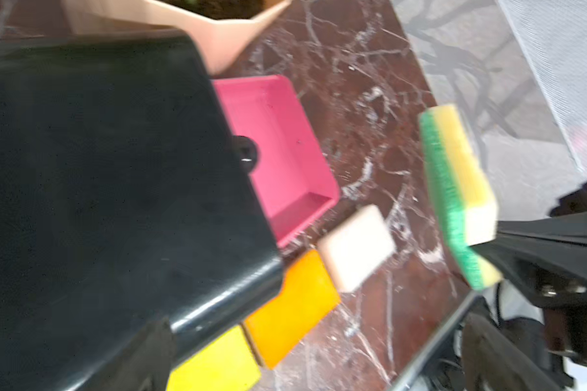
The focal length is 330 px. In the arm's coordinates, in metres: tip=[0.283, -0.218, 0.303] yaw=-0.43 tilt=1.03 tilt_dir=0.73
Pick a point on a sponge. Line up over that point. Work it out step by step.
Sponge: pixel (455, 185)
Going straight down, the gripper lands at: (203, 323)
Offset right in the image: about 0.092 m
Offset up in the image: about 0.062 m
Image right, in the arm's axes = (cos(yaw), sin(yaw)) = (cos(-0.43), sin(-0.43)) = (0.909, -0.417)
Image up, in the arm's axes = (-sin(yaw), cos(yaw)) = (0.417, 0.909)
Move = offset right * image right + offset up * image up = 0.092 * (0.909, -0.417) + 0.062 * (0.417, 0.909) = (0.109, 0.018) m
Target = tip + move = (0.283, -0.218) + (0.109, 0.018) = (0.392, -0.200) m
Length of the move = sqrt(0.109^2 + 0.018^2) = 0.110 m
Lined up before the move (within 0.02 m)? 0.110 >= 0.02, so no
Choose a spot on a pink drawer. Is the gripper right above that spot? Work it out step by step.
Pink drawer: pixel (279, 149)
Going straight down, the gripper lands at: (203, 323)
Offset right in the image: about 0.118 m
Offset up in the image: about 0.186 m
Image right, in the arm's axes = (cos(yaw), sin(yaw)) = (cos(-0.43), sin(-0.43)) = (0.909, -0.417)
Image up, in the arm's axes = (-sin(yaw), cos(yaw)) = (0.417, 0.909)
Move = offset right * image right + offset up * image up = 0.118 * (0.909, -0.417) + 0.186 * (0.417, 0.909) = (0.185, 0.120) m
Target = tip + move = (0.283, -0.218) + (0.185, 0.120) = (0.468, -0.098) m
Length of the move = sqrt(0.185^2 + 0.120^2) = 0.221 m
Lined up (within 0.02 m)? 0.221 >= 0.02, so no
